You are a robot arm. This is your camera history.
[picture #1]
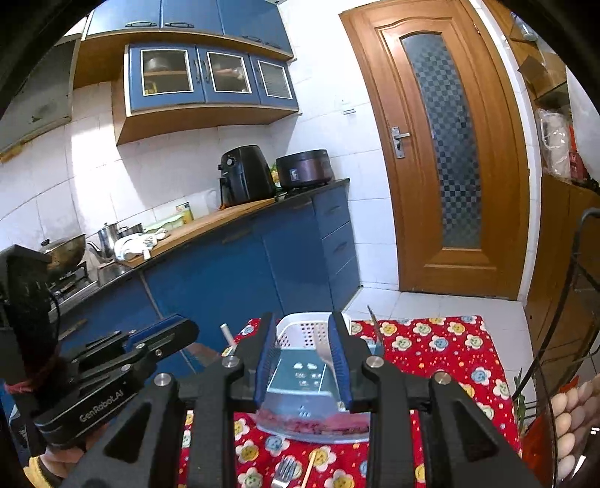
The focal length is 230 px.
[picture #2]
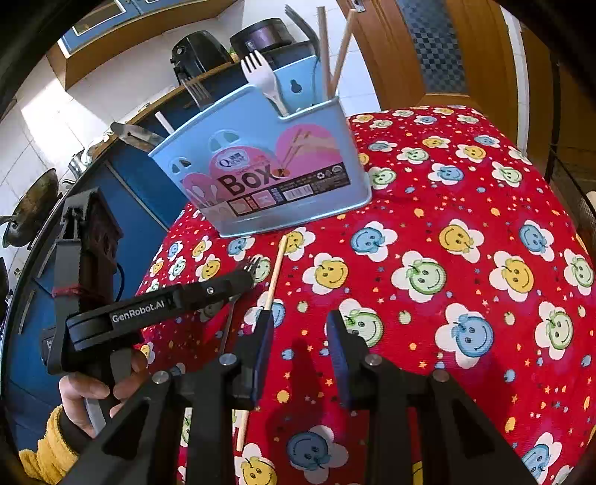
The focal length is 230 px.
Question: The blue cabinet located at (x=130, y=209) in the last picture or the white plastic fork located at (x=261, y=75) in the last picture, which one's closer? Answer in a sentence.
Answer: Of the two, the white plastic fork located at (x=261, y=75) in the last picture and the blue cabinet located at (x=130, y=209) in the last picture, the one nearest the camera is the white plastic fork.

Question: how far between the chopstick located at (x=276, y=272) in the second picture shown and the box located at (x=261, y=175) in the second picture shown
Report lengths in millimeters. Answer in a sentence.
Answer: As the crow flies, the chopstick located at (x=276, y=272) in the second picture shown to the box located at (x=261, y=175) in the second picture shown is 87 mm.

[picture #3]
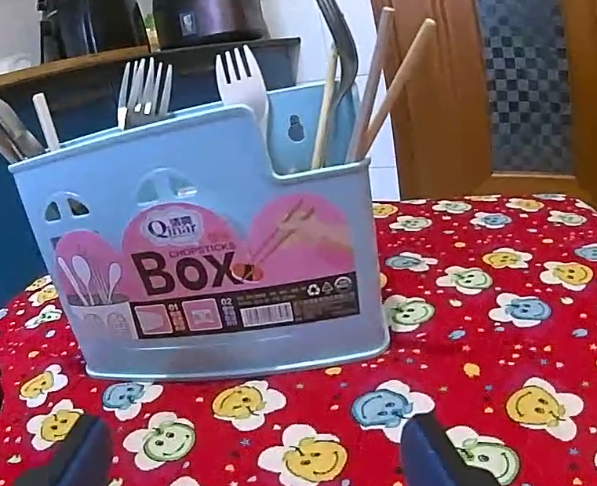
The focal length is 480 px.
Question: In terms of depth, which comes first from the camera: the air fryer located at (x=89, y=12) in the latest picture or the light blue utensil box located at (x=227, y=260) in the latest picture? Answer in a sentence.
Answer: Comparing how far the air fryer located at (x=89, y=12) in the latest picture and the light blue utensil box located at (x=227, y=260) in the latest picture are from the camera, the nearer is the light blue utensil box.

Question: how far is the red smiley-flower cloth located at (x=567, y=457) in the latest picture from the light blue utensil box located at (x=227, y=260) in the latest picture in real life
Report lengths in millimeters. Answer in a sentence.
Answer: The distance separating the light blue utensil box located at (x=227, y=260) in the latest picture and the red smiley-flower cloth located at (x=567, y=457) in the latest picture is roughly 182 mm.

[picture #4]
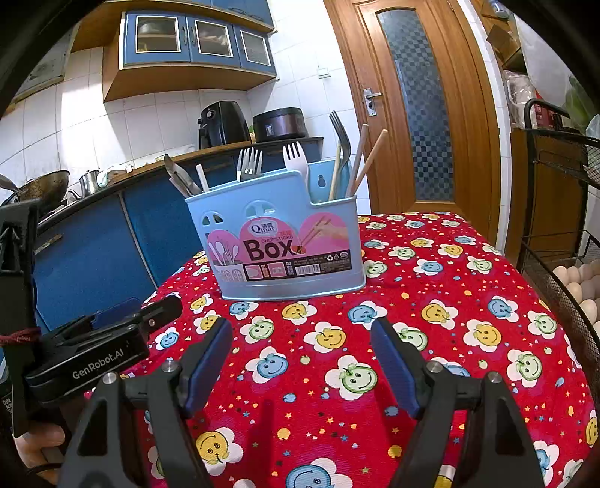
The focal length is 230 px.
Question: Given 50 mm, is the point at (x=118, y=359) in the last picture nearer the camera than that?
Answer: No.

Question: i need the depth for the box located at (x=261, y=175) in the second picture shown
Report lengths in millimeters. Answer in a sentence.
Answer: The depth at the box located at (x=261, y=175) in the second picture shown is 191 mm.

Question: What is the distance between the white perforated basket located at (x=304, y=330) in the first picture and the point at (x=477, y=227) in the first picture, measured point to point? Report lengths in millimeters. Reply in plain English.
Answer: Straight-line distance, the white perforated basket located at (x=304, y=330) in the first picture to the point at (x=477, y=227) in the first picture: 1203 mm.

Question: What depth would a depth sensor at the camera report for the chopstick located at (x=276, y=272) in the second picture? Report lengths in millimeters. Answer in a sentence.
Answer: As far as I can tell, the chopstick located at (x=276, y=272) in the second picture is 201 mm from the camera.

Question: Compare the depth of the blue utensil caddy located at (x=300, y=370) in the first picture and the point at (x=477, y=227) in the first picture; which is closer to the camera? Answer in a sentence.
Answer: Looking at the blue utensil caddy located at (x=300, y=370) in the first picture and the point at (x=477, y=227) in the first picture, the camera sits closer to the blue utensil caddy located at (x=300, y=370) in the first picture.

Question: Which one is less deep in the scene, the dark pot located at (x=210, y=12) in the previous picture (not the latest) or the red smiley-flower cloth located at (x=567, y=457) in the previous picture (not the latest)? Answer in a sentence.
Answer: Between the dark pot located at (x=210, y=12) in the previous picture (not the latest) and the red smiley-flower cloth located at (x=567, y=457) in the previous picture (not the latest), the one that comes first in depth is the red smiley-flower cloth.

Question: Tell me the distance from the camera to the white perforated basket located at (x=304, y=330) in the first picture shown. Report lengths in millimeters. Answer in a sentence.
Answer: The white perforated basket located at (x=304, y=330) in the first picture shown has a depth from the camera of 433 mm.

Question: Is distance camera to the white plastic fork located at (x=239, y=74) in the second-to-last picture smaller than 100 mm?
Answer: No.

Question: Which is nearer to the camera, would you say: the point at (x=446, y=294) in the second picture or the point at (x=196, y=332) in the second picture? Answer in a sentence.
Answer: When the point at (x=446, y=294) in the second picture and the point at (x=196, y=332) in the second picture are compared by distance to the camera, the closer is the point at (x=446, y=294) in the second picture.

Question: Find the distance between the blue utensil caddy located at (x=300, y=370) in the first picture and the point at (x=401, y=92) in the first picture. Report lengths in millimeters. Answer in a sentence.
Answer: The 3D distance between the blue utensil caddy located at (x=300, y=370) in the first picture and the point at (x=401, y=92) in the first picture comes to 1365 mm.

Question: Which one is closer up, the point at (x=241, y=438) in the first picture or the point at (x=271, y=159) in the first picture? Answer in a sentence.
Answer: Of the point at (x=241, y=438) in the first picture and the point at (x=271, y=159) in the first picture, the camera is closer to the point at (x=241, y=438) in the first picture.

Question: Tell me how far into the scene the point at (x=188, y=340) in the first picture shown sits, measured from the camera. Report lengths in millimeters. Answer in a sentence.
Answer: The point at (x=188, y=340) in the first picture shown lies at roughly 150 mm from the camera.

